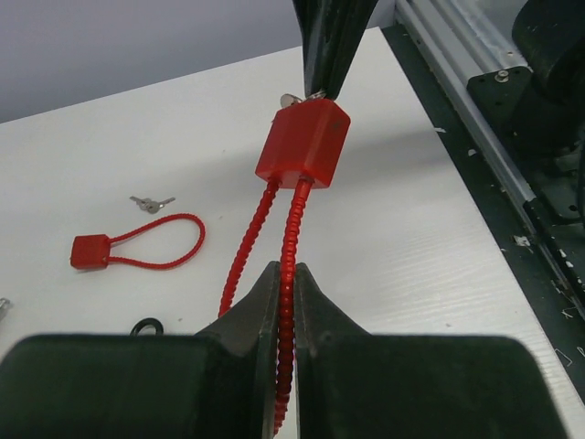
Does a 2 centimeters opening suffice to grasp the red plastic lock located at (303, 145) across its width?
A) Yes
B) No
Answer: B
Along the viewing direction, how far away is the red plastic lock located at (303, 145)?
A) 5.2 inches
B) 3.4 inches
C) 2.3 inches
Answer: A
